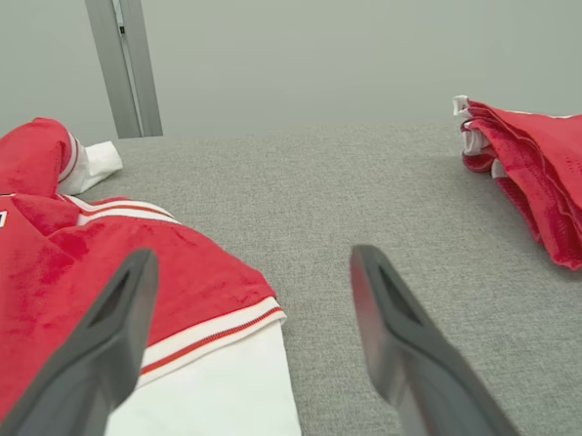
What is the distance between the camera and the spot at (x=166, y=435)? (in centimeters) ~19.7 cm
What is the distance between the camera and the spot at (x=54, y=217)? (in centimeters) ~27.8 cm
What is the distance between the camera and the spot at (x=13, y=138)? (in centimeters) ~31.2 cm
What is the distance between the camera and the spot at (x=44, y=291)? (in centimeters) ~23.4 cm
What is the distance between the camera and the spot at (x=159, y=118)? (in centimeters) ~77.1 cm
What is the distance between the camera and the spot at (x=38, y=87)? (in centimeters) ~71.9 cm
